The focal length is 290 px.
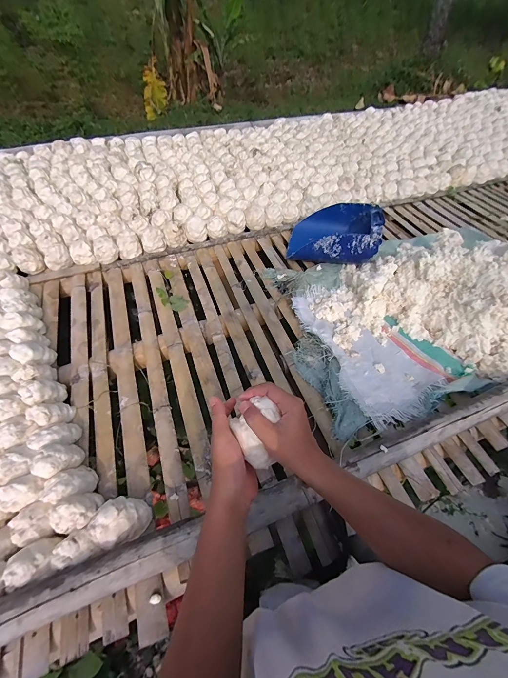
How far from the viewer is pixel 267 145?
4.992 ft

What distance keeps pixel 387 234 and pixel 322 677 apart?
130.9cm

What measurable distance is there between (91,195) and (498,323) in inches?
58.28

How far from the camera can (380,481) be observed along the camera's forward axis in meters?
0.64

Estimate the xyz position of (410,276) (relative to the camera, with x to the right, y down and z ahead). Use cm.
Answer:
(49.0, -19.6, 91.6)

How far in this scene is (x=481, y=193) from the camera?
1393 millimetres

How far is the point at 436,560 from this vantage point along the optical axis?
32.6cm

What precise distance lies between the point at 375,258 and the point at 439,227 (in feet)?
1.40

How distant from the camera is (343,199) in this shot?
1241 mm

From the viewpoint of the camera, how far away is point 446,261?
859 millimetres

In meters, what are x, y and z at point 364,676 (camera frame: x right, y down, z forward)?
(0.074, 0.224, 0.194)

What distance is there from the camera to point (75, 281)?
1027 millimetres

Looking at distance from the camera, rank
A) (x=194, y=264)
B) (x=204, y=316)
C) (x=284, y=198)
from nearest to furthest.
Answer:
(x=204, y=316) → (x=194, y=264) → (x=284, y=198)

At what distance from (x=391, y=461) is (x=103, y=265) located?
1078 mm

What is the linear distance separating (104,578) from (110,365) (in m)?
0.50

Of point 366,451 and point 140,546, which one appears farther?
point 366,451

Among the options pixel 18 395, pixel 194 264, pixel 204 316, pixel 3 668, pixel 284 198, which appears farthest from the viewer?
pixel 284 198

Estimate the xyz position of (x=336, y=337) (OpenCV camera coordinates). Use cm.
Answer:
(24.2, -0.4, 86.1)

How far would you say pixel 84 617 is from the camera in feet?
1.62

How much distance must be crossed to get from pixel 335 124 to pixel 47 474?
2.09 metres

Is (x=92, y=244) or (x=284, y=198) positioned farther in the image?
(x=284, y=198)

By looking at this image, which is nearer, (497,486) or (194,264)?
(194,264)

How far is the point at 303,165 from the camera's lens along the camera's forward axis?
1.40 m
